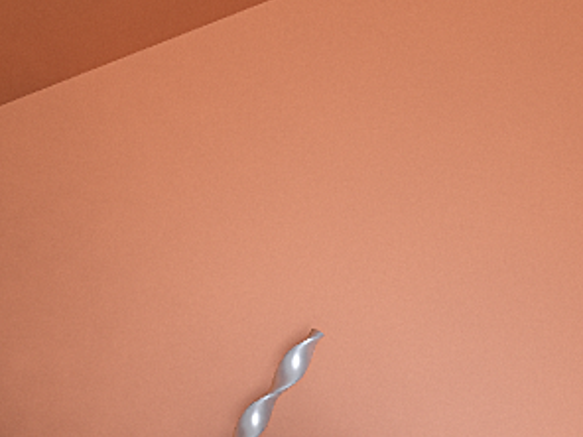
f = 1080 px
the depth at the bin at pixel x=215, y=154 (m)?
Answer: 0.230
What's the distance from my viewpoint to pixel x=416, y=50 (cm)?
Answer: 23.8
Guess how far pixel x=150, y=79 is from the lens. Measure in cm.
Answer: 23.2
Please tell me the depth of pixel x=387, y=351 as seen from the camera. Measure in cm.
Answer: 22.4
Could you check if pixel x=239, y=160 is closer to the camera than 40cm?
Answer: yes
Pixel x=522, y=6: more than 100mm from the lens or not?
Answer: yes
